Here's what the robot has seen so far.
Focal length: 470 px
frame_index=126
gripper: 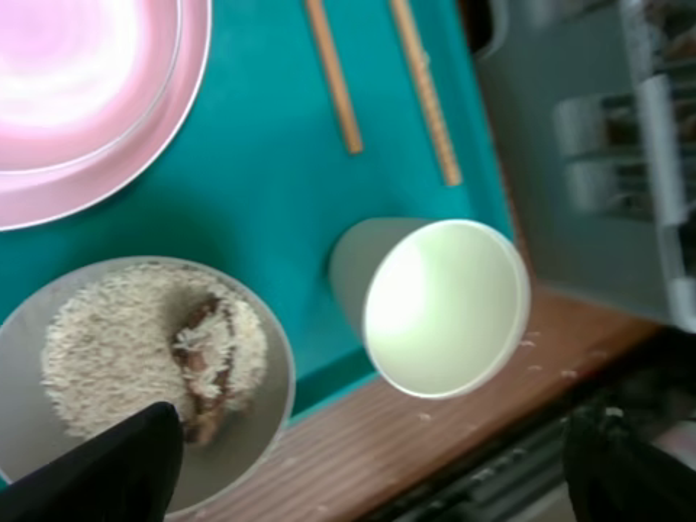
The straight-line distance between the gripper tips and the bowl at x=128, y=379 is 172 mm.
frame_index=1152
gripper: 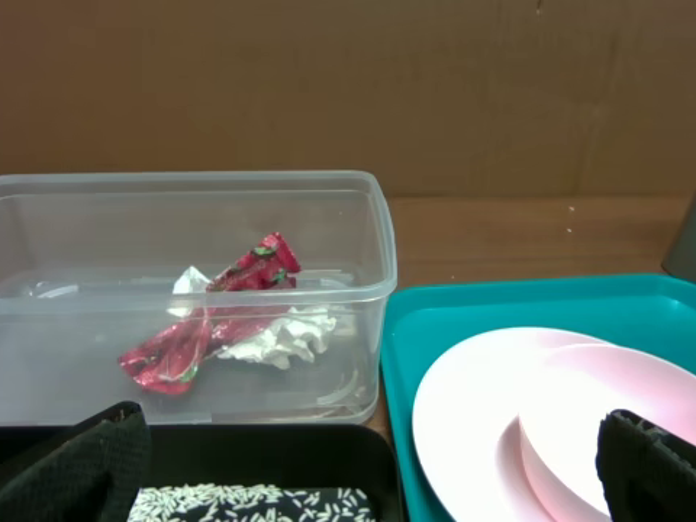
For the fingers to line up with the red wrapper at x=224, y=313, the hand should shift 78 mm left.
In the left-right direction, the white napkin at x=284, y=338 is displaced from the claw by 51 mm left.
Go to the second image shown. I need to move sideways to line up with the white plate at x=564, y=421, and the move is 116 mm right.
